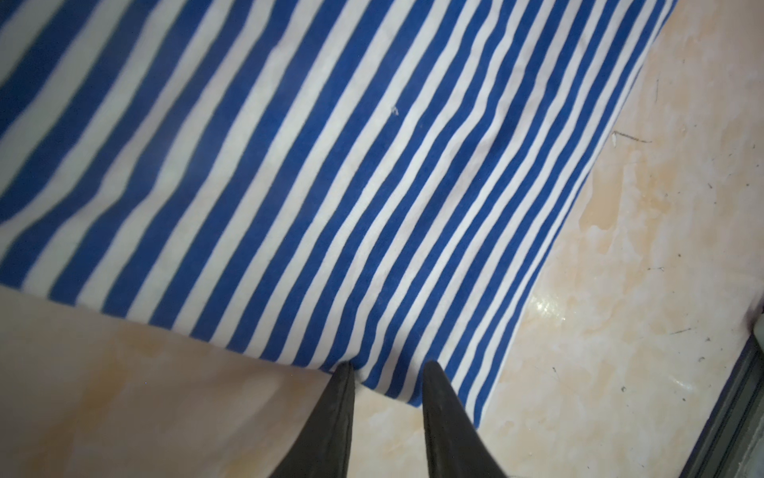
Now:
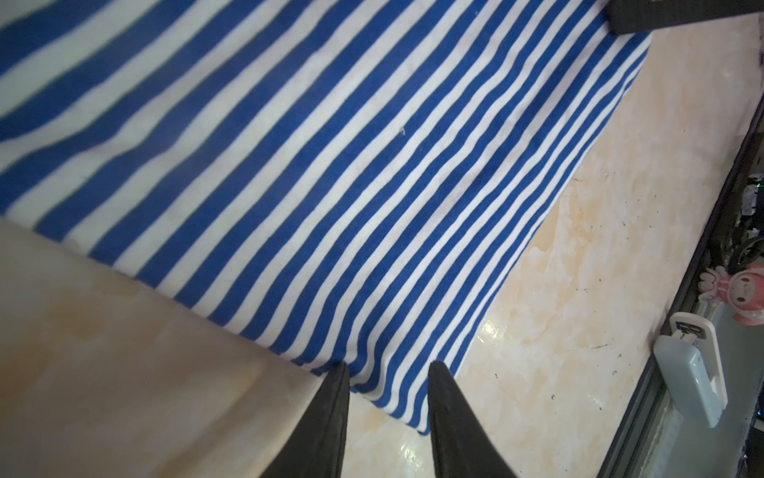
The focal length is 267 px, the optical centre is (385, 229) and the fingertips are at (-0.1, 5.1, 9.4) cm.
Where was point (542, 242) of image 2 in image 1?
[602, 220]
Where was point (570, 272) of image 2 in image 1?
[640, 250]
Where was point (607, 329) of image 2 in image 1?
[690, 311]
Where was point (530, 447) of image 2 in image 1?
[598, 442]
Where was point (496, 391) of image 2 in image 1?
[554, 385]
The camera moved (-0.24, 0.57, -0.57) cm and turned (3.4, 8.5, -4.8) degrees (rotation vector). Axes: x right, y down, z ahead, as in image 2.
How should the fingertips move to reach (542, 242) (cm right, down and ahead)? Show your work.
Match in image 1: (602, 220)
Lens distortion: small
With the camera's turn undone = (602, 220) rotated by (-3.4, -8.5, 4.8) degrees = (543, 251)
Parallax in y = 251 − 242 = 9 px, too small to triangulate
Estimated depth ≈ 16.7 cm
Right of the camera = (x − centre x) × depth / focal length = (542 − 385) × 16.7 / 267 = 9.8 cm
Down from the camera = (y − centre y) × depth / focal length = (242 − 229) × 16.7 / 267 = 0.8 cm
Offset = (right, down, depth) − fingertips = (9.8, 0.8, 16.7) − (-0.1, 5.1, 9.4) = (9.9, -4.3, 7.3) cm
Between the fingers? no
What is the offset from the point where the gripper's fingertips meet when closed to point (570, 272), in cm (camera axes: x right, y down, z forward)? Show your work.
Match in image 1: (640, 250)
Lens distortion: small
With the camera's turn undone = (640, 250) rotated by (-3.4, -8.5, 4.8) degrees = (572, 280)
Parallax in y = 280 − 272 = 8 px, too small to triangulate
Estimated depth ≈ 18.5 cm
Right of the camera ≈ 12.8 cm
Down from the camera ≈ 2.8 cm
Offset = (right, down, depth) − fingertips = (12.8, 2.8, 18.5) − (-0.1, 5.1, 9.4) = (12.9, -2.3, 9.1) cm
Between the fingers? no
